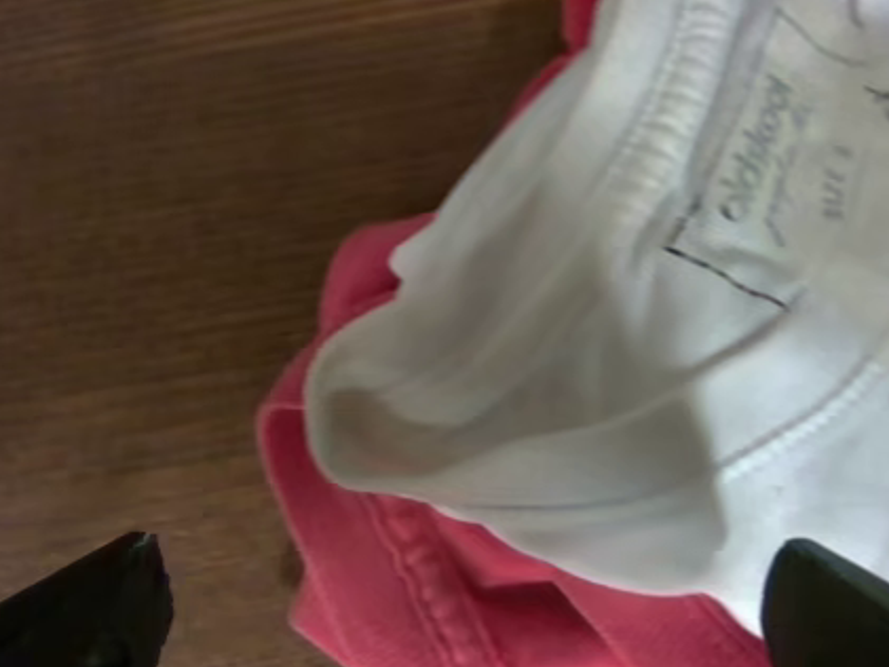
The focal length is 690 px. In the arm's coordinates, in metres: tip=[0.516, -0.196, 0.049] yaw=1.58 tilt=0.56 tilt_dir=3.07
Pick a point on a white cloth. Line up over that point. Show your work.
White cloth: at (761, 326)
Where the gripper would land: (458, 532)
Gap right in the picture ≈ 0.049 m
Gap up in the picture ≈ 0.037 m
Picture right, in the arm's axes = (cos(yaw), sin(yaw)) = (cos(1.58), sin(1.58)) = (-0.009, 1.000)
Picture up, in the arm's axes = (-sin(yaw), cos(yaw)) = (-1.000, -0.009)
Move = gap right × picture right + gap up × picture up = 0.049 × (-0.009, 1.000) + 0.037 × (-1.000, -0.009) = (-0.037, 0.049) m
Target = tip + move = (0.516, -0.196) + (-0.037, 0.049) = (0.479, -0.147) m
Distance to move = √((-0.037)² + 0.049²) = 0.061 m
Lined up to begin with (within 0.02 m)? 0.061 ≥ 0.02, so no
